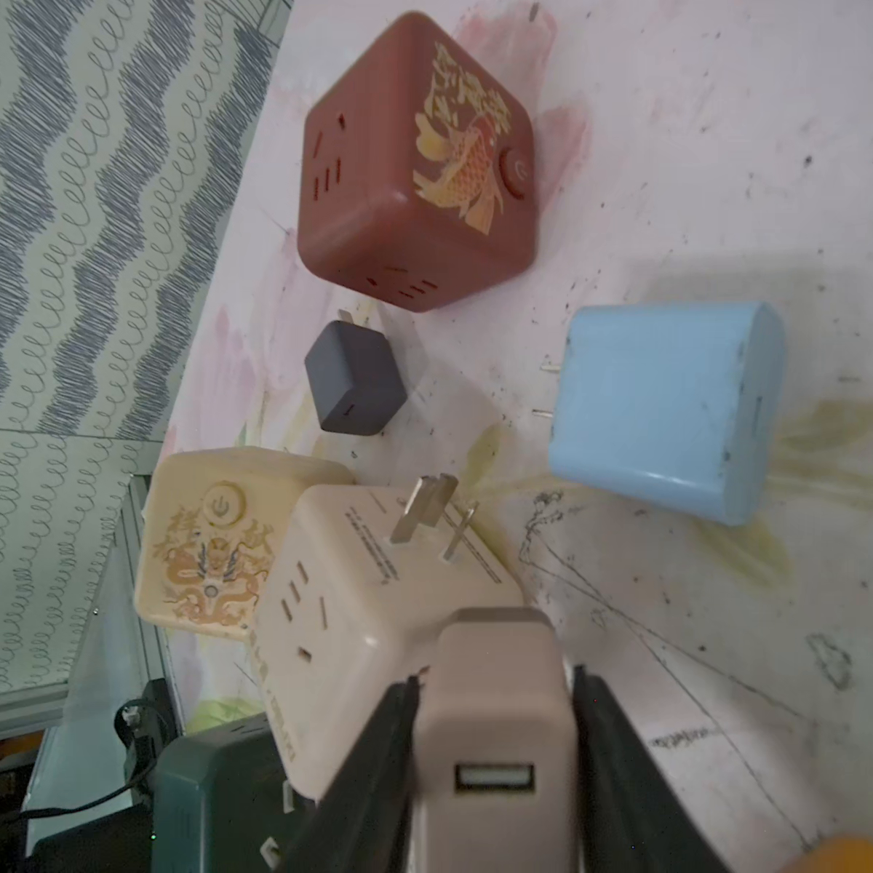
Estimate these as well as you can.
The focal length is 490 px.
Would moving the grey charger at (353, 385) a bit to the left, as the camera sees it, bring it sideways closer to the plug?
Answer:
no
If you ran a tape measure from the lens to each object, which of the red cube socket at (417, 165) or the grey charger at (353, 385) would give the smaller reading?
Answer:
the red cube socket
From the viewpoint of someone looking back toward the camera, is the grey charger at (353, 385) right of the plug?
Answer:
yes
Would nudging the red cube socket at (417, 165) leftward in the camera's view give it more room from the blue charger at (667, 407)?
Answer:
yes
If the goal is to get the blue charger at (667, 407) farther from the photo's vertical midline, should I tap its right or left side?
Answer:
left
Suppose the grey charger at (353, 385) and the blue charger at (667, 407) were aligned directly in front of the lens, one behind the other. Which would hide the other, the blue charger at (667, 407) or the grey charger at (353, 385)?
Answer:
the blue charger
